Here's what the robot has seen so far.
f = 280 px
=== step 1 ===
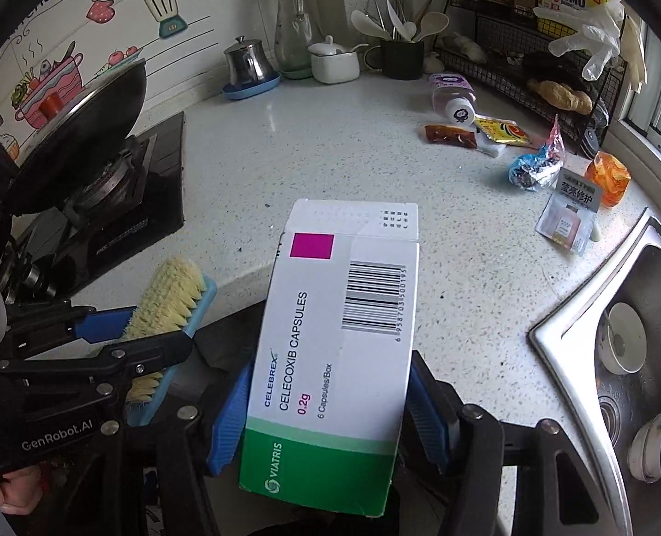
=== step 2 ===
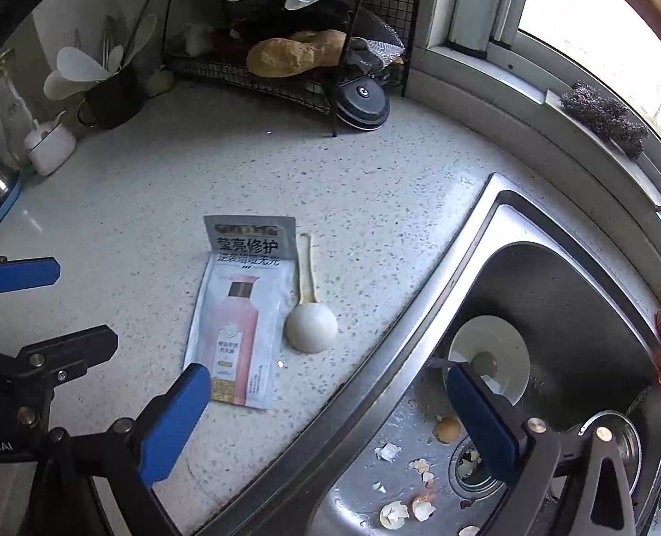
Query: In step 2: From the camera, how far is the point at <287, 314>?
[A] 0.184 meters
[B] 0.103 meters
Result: A
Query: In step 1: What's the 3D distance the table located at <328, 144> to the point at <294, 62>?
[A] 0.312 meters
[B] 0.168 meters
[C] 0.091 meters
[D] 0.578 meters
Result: A
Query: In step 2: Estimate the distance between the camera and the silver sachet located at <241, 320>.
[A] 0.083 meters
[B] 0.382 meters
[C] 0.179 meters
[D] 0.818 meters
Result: C
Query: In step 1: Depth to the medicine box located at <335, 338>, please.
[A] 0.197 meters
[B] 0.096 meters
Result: B
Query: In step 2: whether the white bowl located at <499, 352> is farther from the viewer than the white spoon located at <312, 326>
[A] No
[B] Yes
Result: B
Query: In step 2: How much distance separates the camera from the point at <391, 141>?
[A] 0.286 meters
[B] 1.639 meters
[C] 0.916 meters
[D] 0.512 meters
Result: A
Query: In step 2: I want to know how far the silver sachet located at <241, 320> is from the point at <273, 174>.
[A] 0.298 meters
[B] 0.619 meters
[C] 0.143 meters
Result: C
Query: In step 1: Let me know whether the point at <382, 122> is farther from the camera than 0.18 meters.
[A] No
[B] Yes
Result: B
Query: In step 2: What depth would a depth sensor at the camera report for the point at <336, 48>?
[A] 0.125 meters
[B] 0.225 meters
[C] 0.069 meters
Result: B
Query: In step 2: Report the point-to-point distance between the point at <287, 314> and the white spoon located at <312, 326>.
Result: 0.023 meters
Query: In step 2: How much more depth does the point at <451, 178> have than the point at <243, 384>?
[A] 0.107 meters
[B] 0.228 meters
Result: A
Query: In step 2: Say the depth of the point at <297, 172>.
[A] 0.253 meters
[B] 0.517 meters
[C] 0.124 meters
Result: A
